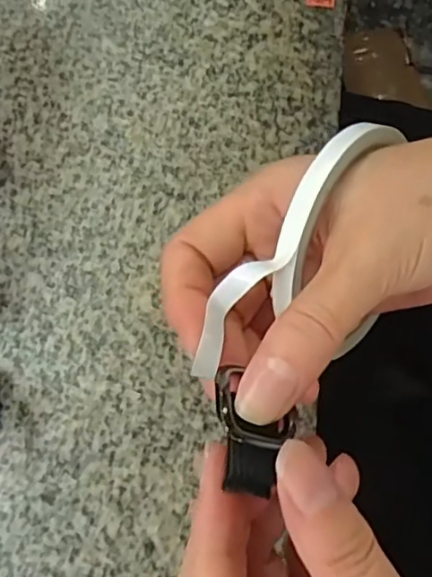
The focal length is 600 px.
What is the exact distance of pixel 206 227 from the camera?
20.8 centimetres

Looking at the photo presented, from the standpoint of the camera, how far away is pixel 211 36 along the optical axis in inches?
12.29

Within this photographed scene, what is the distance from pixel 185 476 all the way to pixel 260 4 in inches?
9.42

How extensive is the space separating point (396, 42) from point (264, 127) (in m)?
0.811

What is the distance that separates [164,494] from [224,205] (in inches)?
4.91

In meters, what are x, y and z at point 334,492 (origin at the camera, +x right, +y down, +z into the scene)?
(0.033, 0.055, 0.164)

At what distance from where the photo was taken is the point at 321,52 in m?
0.303

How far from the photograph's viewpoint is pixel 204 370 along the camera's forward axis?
182 millimetres

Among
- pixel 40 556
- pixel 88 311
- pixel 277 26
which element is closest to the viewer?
pixel 40 556

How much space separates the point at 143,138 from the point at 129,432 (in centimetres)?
14.0

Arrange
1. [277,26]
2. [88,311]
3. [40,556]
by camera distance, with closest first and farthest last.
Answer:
[40,556]
[88,311]
[277,26]

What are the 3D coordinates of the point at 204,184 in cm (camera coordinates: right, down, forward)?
(-0.5, -5.1, 29.0)

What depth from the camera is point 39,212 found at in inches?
11.70

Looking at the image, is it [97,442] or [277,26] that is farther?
[277,26]

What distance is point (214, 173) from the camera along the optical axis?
0.954ft

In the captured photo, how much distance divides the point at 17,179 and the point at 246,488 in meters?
0.203

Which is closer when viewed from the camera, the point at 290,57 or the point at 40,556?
the point at 40,556

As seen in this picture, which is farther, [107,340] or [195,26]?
[195,26]

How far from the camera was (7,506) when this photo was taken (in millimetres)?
262

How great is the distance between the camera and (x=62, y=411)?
27.0 cm

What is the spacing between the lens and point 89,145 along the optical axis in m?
0.304

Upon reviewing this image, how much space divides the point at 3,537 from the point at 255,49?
25.3 cm

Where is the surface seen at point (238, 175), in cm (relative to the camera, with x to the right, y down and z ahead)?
(1.2, -5.5, 29.1)
